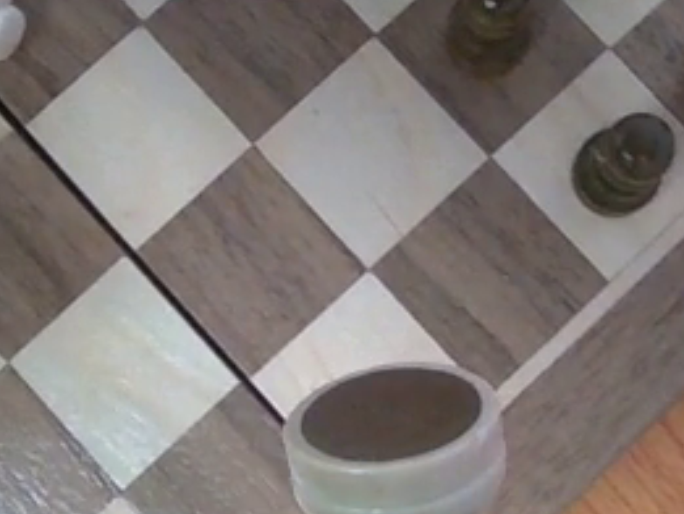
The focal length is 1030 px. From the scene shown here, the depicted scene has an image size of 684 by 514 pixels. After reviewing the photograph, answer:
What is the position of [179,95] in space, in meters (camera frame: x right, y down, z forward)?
(-0.029, -0.029, 0.188)

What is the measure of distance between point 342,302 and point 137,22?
0.208 ft

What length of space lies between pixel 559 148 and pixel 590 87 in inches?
0.49

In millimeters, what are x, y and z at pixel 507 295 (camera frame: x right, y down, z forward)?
(29, 7, 180)

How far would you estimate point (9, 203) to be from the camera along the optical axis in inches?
7.41

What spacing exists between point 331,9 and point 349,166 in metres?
0.029

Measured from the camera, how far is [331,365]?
0.594ft

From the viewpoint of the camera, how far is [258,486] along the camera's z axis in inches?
7.08

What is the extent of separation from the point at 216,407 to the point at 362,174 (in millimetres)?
49

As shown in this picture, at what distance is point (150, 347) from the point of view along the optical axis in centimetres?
18.4

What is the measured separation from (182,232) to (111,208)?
0.044 feet

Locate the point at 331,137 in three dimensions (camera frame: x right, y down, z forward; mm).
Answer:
(-2, -21, 185)

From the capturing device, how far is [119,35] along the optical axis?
0.623 ft

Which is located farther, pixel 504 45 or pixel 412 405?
pixel 504 45

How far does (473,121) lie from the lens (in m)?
0.184

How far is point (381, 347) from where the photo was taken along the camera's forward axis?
18.1cm

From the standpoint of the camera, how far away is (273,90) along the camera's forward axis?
187mm

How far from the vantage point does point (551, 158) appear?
18.2cm

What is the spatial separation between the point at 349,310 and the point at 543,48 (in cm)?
5.9

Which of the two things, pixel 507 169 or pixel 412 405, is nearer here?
pixel 412 405
